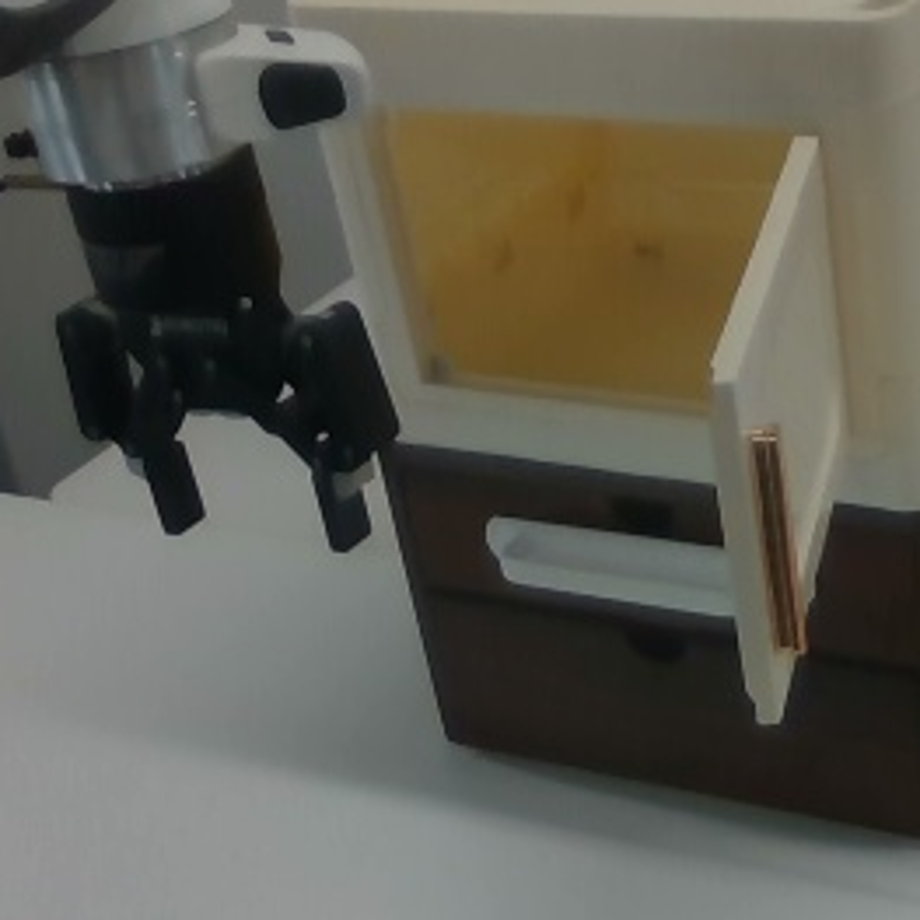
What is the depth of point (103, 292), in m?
0.844
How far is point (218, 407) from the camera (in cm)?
88.0
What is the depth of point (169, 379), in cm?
87.7
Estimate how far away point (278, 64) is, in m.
0.806
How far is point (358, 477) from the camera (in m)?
0.884
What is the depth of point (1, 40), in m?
0.709
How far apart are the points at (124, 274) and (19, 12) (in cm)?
13.9
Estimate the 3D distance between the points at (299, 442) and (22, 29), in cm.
20.6
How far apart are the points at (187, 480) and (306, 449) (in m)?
0.096
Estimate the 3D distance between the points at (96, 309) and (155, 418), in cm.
5.4
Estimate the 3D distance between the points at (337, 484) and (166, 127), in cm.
15.8
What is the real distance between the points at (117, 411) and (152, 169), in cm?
15.5
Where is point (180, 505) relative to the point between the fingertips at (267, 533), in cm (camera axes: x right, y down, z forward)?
-4.1, -1.3, 1.3
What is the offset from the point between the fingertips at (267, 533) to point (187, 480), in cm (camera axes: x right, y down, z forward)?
-3.9, -2.4, 1.5
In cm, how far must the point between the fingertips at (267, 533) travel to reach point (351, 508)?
6.0
